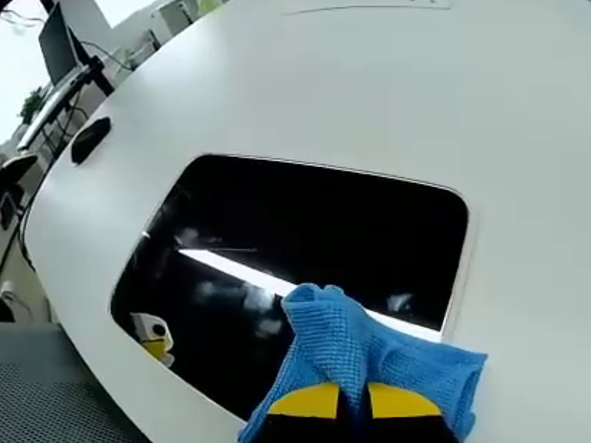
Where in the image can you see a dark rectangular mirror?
(307, 258)

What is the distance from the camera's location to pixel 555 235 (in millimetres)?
122

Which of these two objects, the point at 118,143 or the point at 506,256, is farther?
the point at 118,143

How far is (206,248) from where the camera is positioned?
198 mm

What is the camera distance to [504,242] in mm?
132

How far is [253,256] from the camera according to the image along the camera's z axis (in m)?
0.18

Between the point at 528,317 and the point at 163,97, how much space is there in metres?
0.51

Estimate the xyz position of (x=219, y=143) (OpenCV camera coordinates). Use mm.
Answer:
(-72, -73, 269)

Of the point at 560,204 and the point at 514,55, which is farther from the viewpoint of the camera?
the point at 514,55

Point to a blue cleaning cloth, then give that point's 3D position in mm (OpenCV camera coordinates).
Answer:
(357, 347), at (21, 45, 99)

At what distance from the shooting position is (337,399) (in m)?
0.09

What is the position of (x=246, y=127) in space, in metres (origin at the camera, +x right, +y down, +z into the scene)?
(-0.046, -0.087, 0.268)

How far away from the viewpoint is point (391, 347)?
0.337 ft

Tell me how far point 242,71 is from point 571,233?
0.38 m

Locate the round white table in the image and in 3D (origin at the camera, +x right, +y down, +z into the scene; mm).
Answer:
(580,160), at (197, -51, 140)

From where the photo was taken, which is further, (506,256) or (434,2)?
(434,2)

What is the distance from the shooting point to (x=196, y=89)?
376 millimetres

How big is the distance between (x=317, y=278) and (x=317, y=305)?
4.9 cm

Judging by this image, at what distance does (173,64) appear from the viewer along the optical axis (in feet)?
1.75

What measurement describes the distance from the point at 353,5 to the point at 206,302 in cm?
49.4
